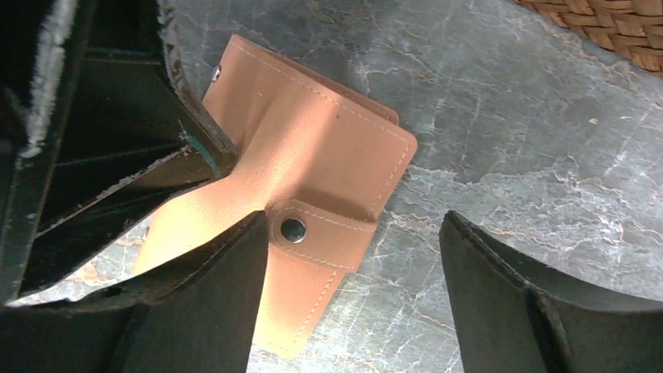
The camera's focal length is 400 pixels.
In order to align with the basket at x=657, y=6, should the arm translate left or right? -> right
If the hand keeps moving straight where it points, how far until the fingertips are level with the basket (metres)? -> 0.022
